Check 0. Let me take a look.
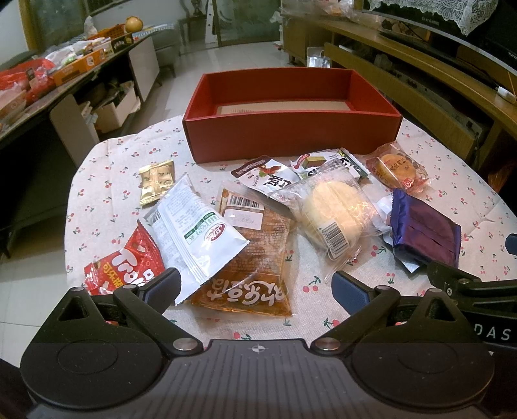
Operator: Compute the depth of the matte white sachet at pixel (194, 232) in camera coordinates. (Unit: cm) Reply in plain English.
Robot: The camera sees the matte white sachet at pixel (194, 232) at a depth of 19.4 centimetres.
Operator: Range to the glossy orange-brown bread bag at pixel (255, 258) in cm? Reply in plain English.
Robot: The distance between the lens and the glossy orange-brown bread bag at pixel (255, 258) is 19.6 centimetres.
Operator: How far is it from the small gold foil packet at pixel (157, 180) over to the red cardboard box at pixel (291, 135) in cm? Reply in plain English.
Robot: As the crow flies, the small gold foil packet at pixel (157, 180) to the red cardboard box at pixel (291, 135) is 17.9 centimetres.
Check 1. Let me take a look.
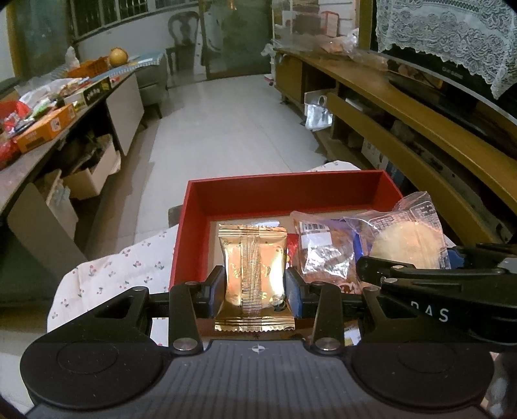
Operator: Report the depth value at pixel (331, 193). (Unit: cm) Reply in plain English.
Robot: The camera is separated from pixel (331, 193) by 34.3 centimetres.
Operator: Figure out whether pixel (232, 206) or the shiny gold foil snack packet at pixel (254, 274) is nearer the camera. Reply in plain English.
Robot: Of the shiny gold foil snack packet at pixel (254, 274) and pixel (232, 206), the camera is closer to the shiny gold foil snack packet at pixel (254, 274).
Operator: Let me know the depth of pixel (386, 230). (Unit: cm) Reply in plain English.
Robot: Pixel (386, 230) has a depth from the camera of 14.8 centimetres.
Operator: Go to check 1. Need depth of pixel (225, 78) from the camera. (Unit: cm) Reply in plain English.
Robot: The image puts pixel (225, 78) at a depth of 214.5 centimetres.
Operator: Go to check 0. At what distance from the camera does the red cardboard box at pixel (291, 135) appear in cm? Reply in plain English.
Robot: The z-distance from the camera to the red cardboard box at pixel (291, 135) is 29.0 centimetres.
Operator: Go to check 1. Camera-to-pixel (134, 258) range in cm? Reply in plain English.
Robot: Pixel (134, 258) is at a depth of 30.4 centimetres.
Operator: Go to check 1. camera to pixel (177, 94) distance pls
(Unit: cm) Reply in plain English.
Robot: Pixel (177, 94) appears at a camera distance of 186.2 centimetres.
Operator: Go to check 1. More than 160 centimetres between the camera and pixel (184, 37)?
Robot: Yes.
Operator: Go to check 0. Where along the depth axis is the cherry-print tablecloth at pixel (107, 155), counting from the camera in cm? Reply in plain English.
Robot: The z-distance from the camera to the cherry-print tablecloth at pixel (107, 155) is 34.1 centimetres.
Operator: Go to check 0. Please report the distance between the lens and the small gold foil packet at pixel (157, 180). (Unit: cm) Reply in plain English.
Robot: The distance between the camera and the small gold foil packet at pixel (157, 180) comes out to 28.7 centimetres.
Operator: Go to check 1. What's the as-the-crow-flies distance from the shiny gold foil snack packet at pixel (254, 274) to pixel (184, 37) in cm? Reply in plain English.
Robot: The shiny gold foil snack packet at pixel (254, 274) and pixel (184, 37) are 366.7 centimetres apart.
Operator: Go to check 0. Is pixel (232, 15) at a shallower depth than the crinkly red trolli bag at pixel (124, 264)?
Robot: No.
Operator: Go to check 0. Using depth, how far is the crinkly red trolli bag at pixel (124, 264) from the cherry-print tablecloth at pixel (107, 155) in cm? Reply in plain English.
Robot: Measured in 3D, the distance from the crinkly red trolli bag at pixel (124, 264) to the cherry-print tablecloth at pixel (107, 155) is 24.4 centimetres.
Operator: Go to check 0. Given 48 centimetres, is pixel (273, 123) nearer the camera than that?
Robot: Yes.
